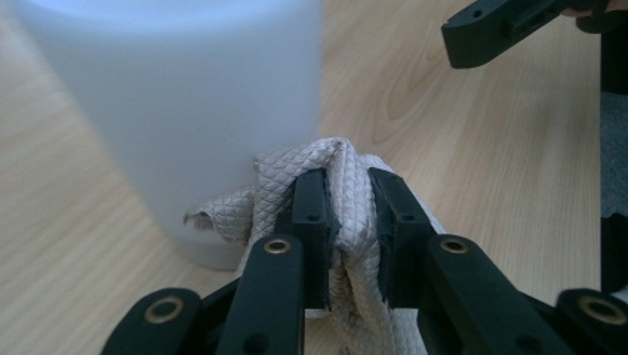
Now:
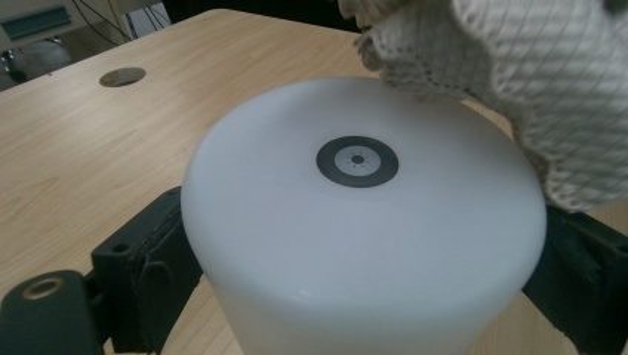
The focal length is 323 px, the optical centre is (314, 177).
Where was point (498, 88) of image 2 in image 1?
moved
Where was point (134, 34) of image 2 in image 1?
out of view
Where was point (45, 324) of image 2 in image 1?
on the gripper
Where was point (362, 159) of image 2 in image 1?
out of view
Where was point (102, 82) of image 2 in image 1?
out of view
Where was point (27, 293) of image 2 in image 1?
on the gripper
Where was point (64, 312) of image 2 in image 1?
on the gripper
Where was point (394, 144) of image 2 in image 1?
out of view
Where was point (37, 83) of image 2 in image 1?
out of view
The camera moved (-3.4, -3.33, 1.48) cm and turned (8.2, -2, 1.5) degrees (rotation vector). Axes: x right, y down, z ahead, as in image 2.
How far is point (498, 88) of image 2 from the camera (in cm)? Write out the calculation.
Match in image 1: it moved, so can't triangulate
Estimated depth ≈ 6.0 cm
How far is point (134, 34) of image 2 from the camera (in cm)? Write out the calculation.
Match in image 1: out of view, so can't triangulate
Estimated depth ≈ 143.7 cm
